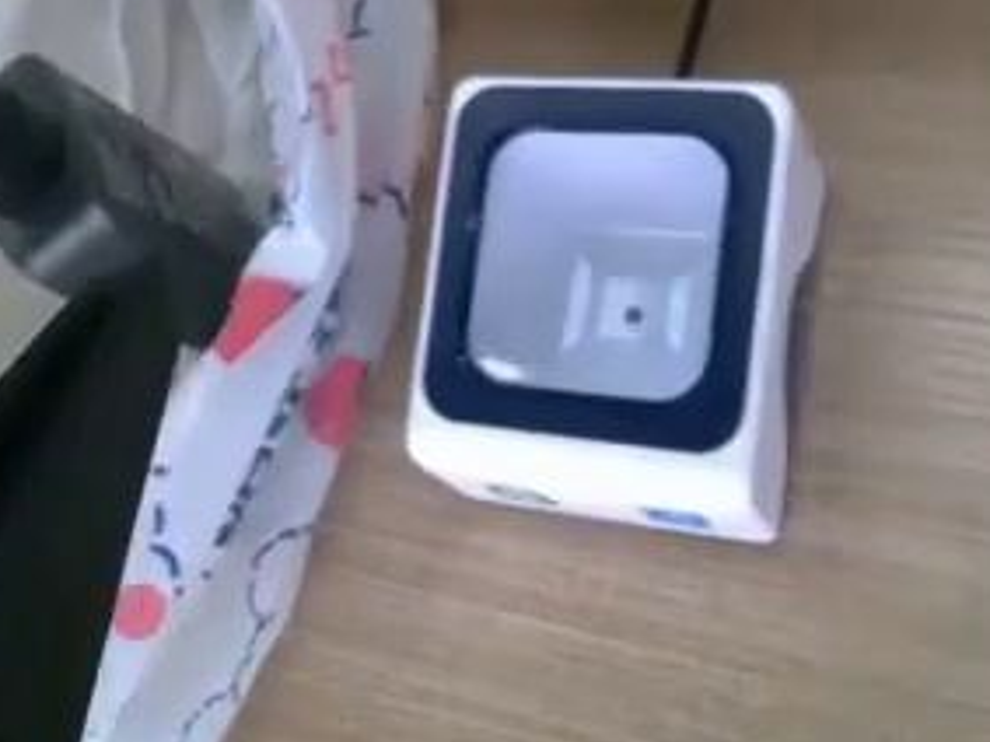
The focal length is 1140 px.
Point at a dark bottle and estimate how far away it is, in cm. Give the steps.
Location: (103, 204)
Edge pixels: (2, 248), (101, 99)
Size in the image = √((101 − 2)² + (248 − 99)²) = 179 px
True size ≈ 4.9 cm
Depth = focal length × true size / size in the image = 1140 × 4.9 / 179 = 31.2 cm
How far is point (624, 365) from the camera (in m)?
0.285
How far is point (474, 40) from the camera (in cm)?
40.2
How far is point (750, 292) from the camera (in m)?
0.279
